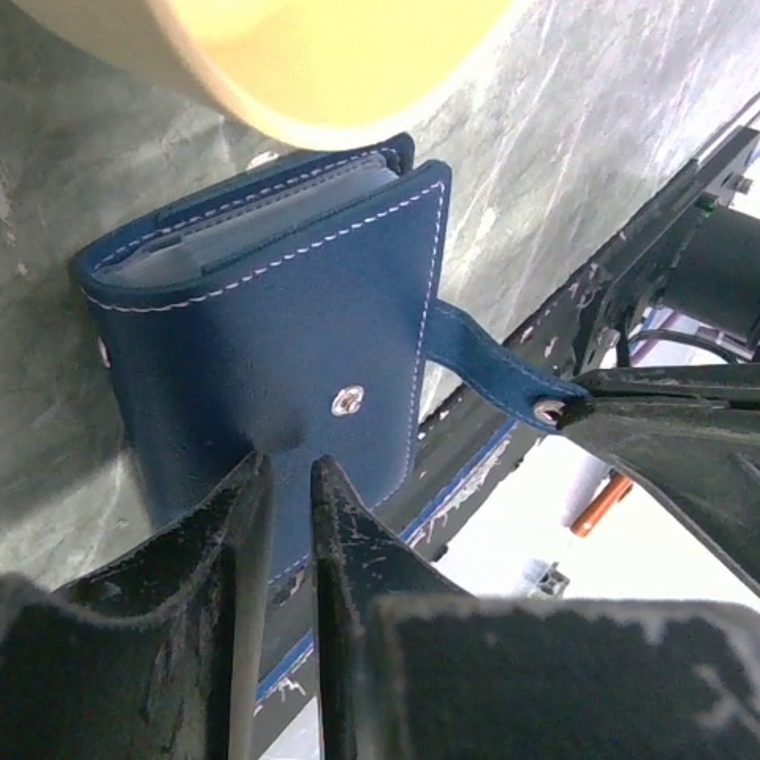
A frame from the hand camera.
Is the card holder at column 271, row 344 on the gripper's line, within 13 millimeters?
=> No
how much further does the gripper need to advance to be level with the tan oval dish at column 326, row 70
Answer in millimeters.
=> 5 millimeters
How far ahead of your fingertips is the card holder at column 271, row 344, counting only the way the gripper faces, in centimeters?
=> 0.6 centimeters
